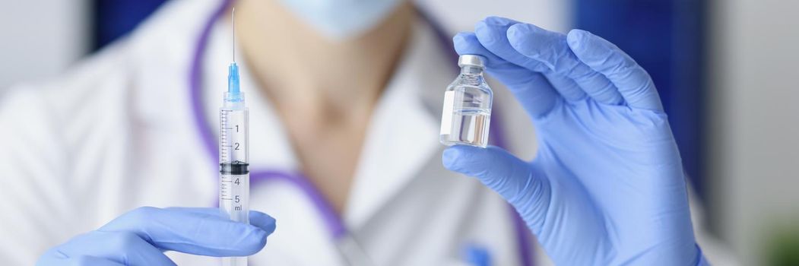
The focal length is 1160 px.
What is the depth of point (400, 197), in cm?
77.2
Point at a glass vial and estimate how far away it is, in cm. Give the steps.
Pixel: (467, 106)
Endpoints: (463, 144), (473, 54)
Size in the image = sqrt((473 - 463)^2 + (144 - 54)^2) = 91 px
Real size: about 4.3 cm
Depth = focal length * real size / size in the image = 1160 * 4.3 / 91 = 54.8 cm
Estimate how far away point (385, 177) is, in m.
0.756
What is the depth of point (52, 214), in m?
0.713
